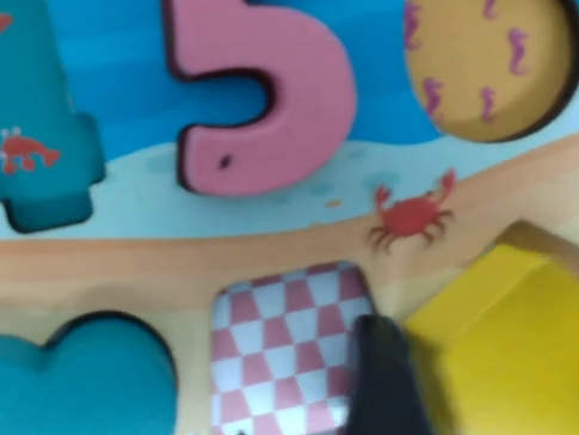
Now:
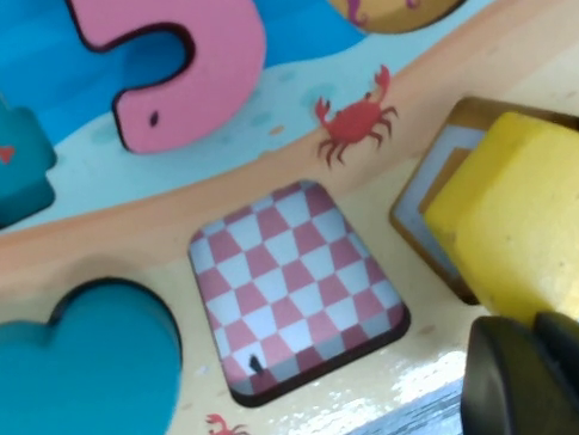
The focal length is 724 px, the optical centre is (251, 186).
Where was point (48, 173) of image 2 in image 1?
[91, 188]
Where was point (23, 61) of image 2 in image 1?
[103, 68]
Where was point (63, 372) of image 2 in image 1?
[49, 404]
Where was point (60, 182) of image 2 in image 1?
[101, 199]
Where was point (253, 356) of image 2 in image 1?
[242, 433]
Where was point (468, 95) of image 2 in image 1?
[523, 218]
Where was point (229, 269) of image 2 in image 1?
[243, 333]
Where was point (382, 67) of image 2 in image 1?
[450, 170]
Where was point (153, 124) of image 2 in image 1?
[222, 167]
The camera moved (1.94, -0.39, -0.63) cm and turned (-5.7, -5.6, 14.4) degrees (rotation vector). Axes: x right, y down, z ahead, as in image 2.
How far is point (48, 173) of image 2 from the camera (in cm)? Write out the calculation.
Match in image 1: (91, 188)
Lens distortion: small
Corrected for the turn = (91, 188) rotated by (5.7, 5.6, -14.4) degrees = (159, 148)
Shift in x = 159 − 48 = 111 px
Pixels from centre = 159 − 251 = -92 px
Depth = (focal length × move right − pixels from centre × move ahead) ÷ shift = (724 × 1.94 − (-92) × (-0.63)) ÷ 111 = (1404.56 − 57.96) ÷ 111 = 1346.6 ÷ 111 = 12.1 cm
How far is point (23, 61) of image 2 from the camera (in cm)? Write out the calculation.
Match in image 1: (103, 68)
Lens distortion: small
Corrected for the turn = (103, 68) rotated by (5.7, 5.6, -14.4) degrees = (139, 28)
Shift in x = 139 − 23 = 116 px
Pixels from centre = 139 − 251 = -112 px
Depth = (focal length × move right − pixels from centre × move ahead) ÷ shift = (724 × 1.94 − (-112) × (-0.63)) ÷ 116 = (1404.56 − 70.56) ÷ 116 = 1334 ÷ 116 = 11.5 cm
